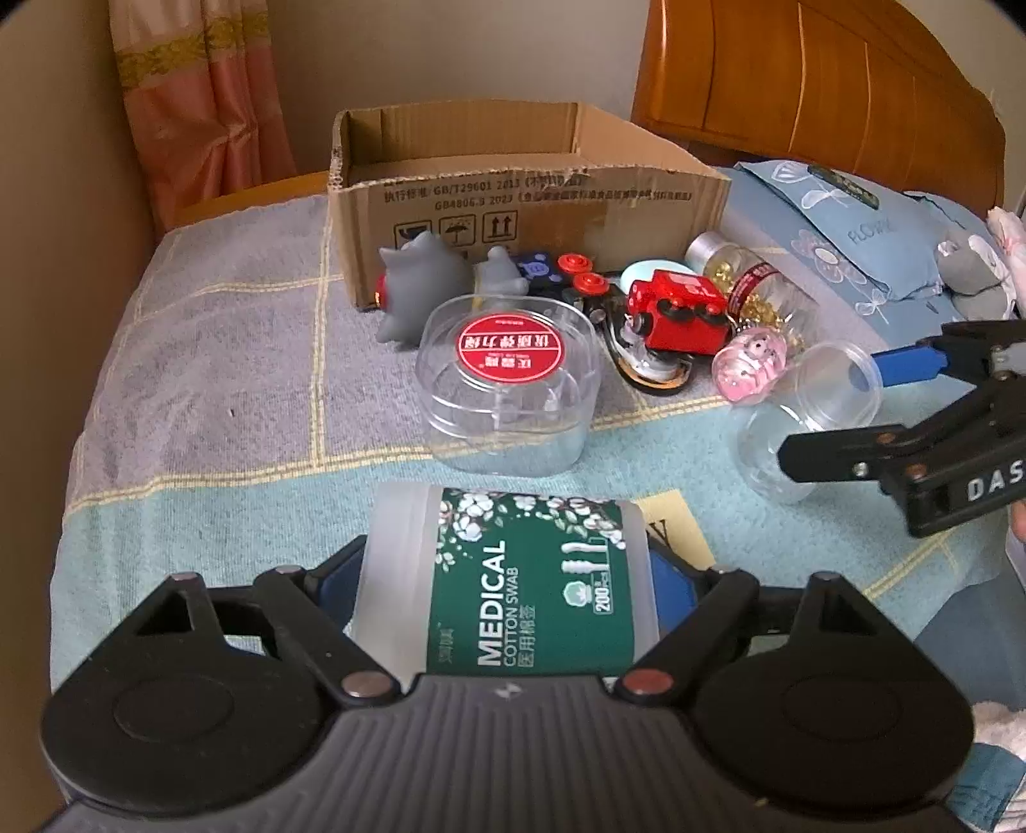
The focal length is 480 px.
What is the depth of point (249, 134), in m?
0.51
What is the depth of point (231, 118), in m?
0.48
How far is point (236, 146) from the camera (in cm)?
50.9
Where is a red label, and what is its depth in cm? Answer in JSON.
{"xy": [511, 348], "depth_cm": 19.1}
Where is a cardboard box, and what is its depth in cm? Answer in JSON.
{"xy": [518, 175], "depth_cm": 22.6}
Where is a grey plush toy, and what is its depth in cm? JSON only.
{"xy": [425, 273], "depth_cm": 21.5}
